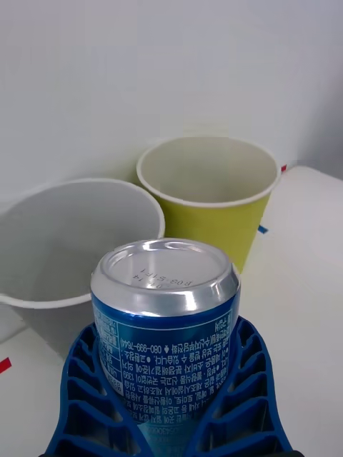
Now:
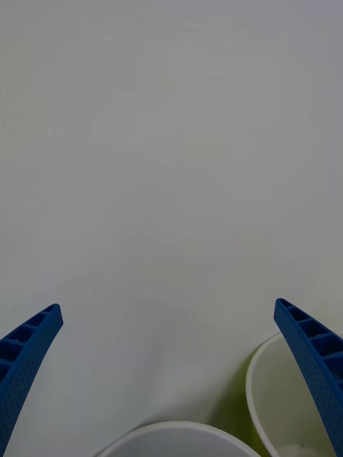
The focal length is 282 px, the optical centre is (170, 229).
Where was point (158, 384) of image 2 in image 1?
[61, 141]
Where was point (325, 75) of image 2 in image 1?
out of view
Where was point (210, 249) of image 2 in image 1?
[85, 19]
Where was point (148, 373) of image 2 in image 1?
[50, 128]
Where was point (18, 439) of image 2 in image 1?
out of view
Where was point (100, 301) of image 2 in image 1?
out of view
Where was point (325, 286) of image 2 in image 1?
[212, 94]
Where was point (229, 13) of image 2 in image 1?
out of view
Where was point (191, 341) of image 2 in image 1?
[84, 110]
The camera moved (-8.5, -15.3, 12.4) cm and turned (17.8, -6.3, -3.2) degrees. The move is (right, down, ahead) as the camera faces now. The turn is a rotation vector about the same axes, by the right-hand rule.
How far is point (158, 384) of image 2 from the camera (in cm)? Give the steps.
Match in image 1: (61, 141)
Lens distortion: small
Without the rotation = (61, 141) rotated by (-17.8, 6.3, 3.2) degrees = (102, 228)
Parallax in y = 228 - 384 = -156 px
Pixels from centre = 228 - 229 = -1 px
Depth = (focal length * move down - pixels from centre * move ahead) / parallax = (282 * (-15.3) - (-1) * 12.4) / (-156) = (-4314.6 - (-12.4)) / (-156) = -4302.2 / (-156) = 27.6 cm
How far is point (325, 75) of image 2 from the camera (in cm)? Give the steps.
Match in image 1: out of view, so can't triangulate
Depth by eye ~ 29.0 cm
